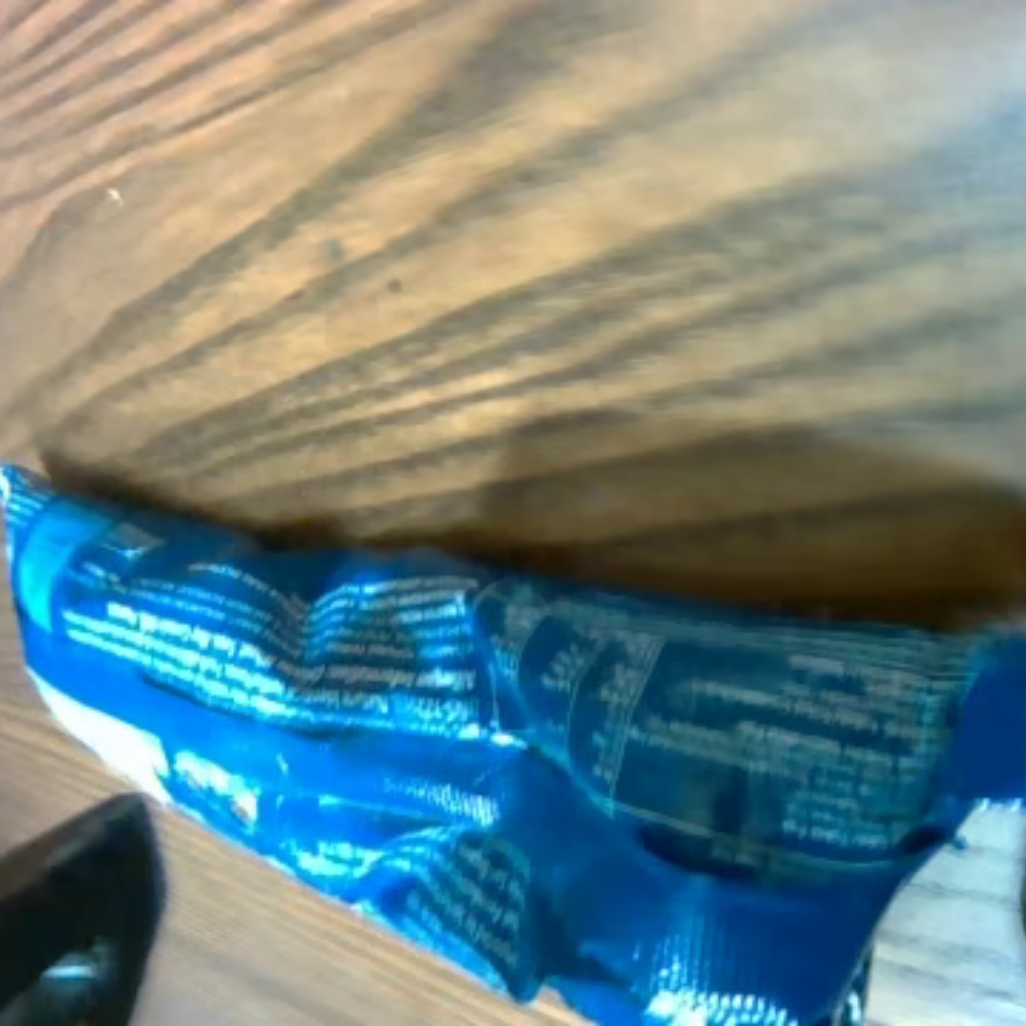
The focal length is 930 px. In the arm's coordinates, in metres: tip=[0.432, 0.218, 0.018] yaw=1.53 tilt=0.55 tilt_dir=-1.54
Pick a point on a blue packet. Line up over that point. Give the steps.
Blue packet: pixel (628, 788)
Where the gripper would land: (588, 848)
Offset right in the image ≈ 0.003 m
Offset up in the image ≈ 0.006 m
Image right, in the arm's axes = (cos(yaw), sin(yaw)) = (cos(1.53), sin(1.53)) = (0.041, 0.999)
Image up, in the arm's axes = (-sin(yaw), cos(yaw)) = (-0.999, 0.041)
Move = offset right · image right + offset up · image up = 0.003 · (0.041, 0.999) + 0.006 · (-0.999, 0.041) = (-0.006, 0.003) m
Goal = tip + move = (0.432, 0.218) + (-0.006, 0.003) = (0.426, 0.221) m
Length of the move = √((-0.006)² + 0.003²) = 0.007 m
Lined up before moving (within 0.02 m)? 0.007 < 0.02, so yes
